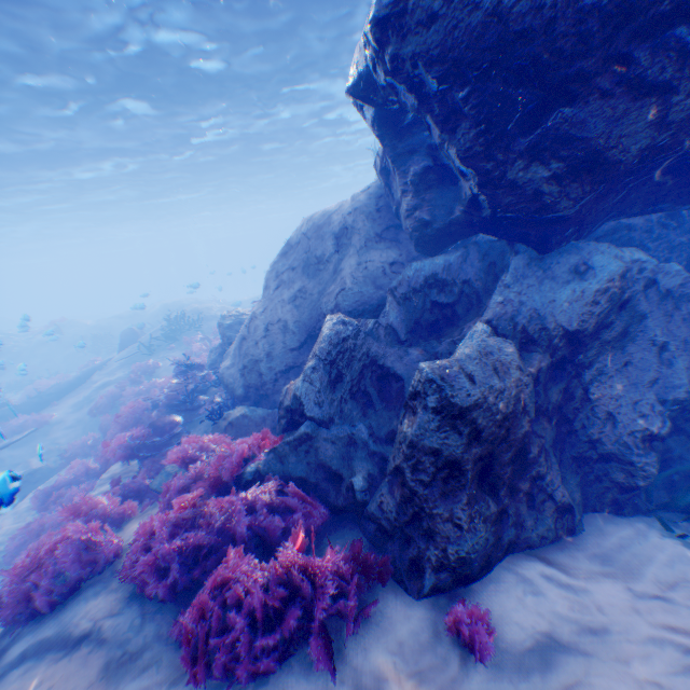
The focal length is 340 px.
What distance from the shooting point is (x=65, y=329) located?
2819 centimetres

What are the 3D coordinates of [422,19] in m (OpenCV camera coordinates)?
(0.81, -3.41, 3.62)

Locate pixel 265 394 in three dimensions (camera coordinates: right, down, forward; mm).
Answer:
(-1785, 1105, 7770)

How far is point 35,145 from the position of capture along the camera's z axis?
17.2 m

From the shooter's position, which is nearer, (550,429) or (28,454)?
(550,429)

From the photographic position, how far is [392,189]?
22.3 ft

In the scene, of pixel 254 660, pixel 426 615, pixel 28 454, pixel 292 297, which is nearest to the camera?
pixel 254 660

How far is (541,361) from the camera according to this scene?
4.70 meters

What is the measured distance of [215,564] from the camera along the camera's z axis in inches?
148

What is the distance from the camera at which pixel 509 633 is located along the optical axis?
10.2 feet

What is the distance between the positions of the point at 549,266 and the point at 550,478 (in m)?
2.95

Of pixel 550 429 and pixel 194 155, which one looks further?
pixel 194 155

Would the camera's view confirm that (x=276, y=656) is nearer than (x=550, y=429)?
Yes

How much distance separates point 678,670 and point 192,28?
55.5 ft

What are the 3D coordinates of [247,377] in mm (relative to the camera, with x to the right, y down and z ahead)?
(-2316, 780, 8188)

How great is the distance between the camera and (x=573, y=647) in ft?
9.62

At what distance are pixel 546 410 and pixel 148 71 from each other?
17081 millimetres

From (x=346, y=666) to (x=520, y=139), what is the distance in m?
5.81

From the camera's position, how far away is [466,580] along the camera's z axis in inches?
144

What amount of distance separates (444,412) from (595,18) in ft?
13.0

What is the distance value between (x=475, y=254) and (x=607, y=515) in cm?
429

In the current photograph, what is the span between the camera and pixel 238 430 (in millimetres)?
7203

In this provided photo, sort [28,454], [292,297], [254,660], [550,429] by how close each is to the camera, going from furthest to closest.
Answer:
[28,454]
[292,297]
[550,429]
[254,660]
